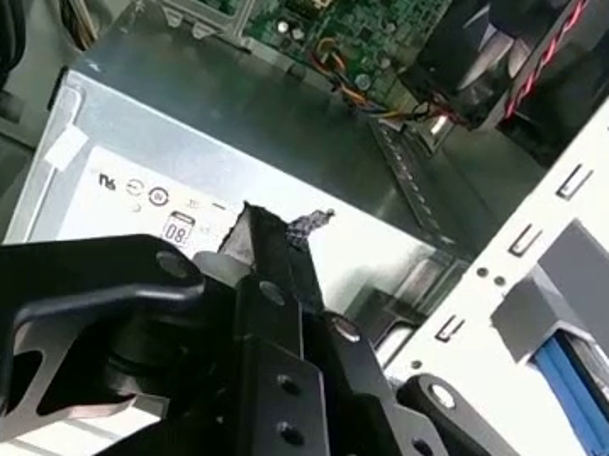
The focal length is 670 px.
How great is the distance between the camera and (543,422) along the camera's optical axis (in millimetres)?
487

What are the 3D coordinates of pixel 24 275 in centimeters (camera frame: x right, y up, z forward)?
(-3.9, -0.6, 8.9)

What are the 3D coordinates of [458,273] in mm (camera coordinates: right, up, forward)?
(49, -15, 226)

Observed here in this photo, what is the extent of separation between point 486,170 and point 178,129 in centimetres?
12.4

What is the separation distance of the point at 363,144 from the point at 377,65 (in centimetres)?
5.8

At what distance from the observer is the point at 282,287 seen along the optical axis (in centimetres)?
12.6

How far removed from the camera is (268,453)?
0.241ft

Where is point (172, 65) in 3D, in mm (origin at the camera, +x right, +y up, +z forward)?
(-50, 61, 255)

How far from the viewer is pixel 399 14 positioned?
334 mm

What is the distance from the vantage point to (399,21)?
1.101ft

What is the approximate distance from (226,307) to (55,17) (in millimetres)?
265

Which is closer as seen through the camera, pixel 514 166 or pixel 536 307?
pixel 514 166

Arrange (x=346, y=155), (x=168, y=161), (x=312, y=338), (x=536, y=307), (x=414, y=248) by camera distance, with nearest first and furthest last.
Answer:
(x=312, y=338)
(x=168, y=161)
(x=414, y=248)
(x=346, y=155)
(x=536, y=307)

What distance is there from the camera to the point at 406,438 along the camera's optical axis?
9.1 centimetres

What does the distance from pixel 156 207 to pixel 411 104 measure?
0.163 meters

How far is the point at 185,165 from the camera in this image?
21.2 centimetres

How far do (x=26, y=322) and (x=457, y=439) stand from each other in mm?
68

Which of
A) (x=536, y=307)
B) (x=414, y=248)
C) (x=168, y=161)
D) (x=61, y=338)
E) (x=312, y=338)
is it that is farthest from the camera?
(x=536, y=307)

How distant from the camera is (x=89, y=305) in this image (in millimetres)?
92

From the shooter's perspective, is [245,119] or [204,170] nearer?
[204,170]

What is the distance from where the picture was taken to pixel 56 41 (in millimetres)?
331

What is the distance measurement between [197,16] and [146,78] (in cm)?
10.3

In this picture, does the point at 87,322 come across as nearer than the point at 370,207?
Yes
